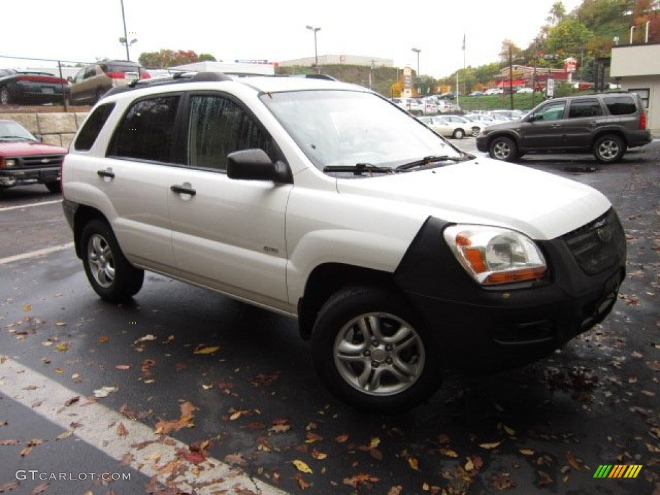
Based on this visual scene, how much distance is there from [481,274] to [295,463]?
4.36 ft

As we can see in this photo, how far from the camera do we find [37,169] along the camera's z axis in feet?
40.7

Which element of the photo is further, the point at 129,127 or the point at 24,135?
the point at 24,135

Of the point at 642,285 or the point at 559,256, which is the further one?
the point at 642,285

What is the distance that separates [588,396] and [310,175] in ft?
6.96

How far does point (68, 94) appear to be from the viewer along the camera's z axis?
20750 millimetres

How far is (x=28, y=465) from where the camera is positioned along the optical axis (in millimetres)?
2896

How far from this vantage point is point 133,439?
309cm

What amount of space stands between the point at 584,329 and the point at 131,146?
3713mm

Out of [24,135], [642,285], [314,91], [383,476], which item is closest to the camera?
[383,476]

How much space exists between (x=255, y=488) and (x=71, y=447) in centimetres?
111

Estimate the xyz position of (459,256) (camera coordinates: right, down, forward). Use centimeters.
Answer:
(63, 4, 275)

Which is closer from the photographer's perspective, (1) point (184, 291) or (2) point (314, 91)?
(2) point (314, 91)

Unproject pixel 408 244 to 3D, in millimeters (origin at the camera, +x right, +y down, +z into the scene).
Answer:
(404, -15, 2881)

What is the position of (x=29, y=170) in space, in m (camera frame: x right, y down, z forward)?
(-6.54, -1.68, 12.27)

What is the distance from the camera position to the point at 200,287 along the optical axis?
4305 mm

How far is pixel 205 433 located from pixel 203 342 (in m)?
1.30

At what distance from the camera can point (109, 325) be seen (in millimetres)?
4805

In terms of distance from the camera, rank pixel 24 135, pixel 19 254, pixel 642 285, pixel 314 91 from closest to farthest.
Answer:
pixel 314 91 < pixel 642 285 < pixel 19 254 < pixel 24 135

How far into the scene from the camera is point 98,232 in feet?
16.8

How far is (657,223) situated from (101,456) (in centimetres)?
778

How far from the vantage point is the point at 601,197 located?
3504 mm

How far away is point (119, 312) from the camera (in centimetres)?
512
